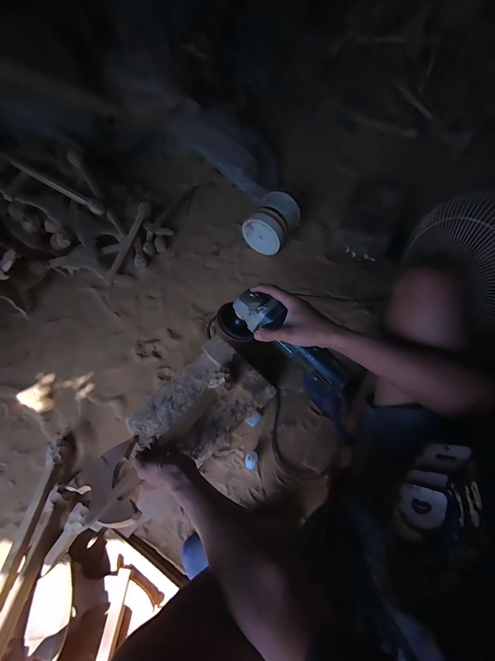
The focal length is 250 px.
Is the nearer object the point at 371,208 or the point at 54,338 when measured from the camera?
the point at 54,338

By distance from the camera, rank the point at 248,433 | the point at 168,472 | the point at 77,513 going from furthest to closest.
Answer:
the point at 248,433
the point at 77,513
the point at 168,472

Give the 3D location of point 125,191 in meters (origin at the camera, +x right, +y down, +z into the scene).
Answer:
(-0.531, -0.602, 1.097)

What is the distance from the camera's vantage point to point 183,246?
43.33 inches

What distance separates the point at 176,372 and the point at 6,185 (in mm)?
836

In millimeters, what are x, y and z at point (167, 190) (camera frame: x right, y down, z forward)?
(-423, -738, 1333)

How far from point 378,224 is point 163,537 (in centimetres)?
133.3

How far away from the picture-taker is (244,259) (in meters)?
1.076

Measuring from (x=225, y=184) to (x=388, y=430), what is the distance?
1.288 metres

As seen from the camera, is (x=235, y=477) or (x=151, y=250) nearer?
(x=235, y=477)

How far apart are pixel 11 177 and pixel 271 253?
94.5 centimetres

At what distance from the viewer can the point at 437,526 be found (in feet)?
0.832

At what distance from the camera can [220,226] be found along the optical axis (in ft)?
3.798

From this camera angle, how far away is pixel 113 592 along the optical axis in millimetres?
556

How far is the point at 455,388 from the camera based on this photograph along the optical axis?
0.346 meters

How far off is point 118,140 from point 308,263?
1014 millimetres

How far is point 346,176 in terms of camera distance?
1.311m

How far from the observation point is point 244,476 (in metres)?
0.689

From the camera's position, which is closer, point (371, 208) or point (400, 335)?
point (400, 335)

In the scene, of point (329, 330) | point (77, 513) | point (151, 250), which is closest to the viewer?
point (329, 330)

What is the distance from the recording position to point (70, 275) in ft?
3.382

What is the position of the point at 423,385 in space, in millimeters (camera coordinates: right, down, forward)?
(256, 80, 367)

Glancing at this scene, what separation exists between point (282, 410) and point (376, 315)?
19.65 inches
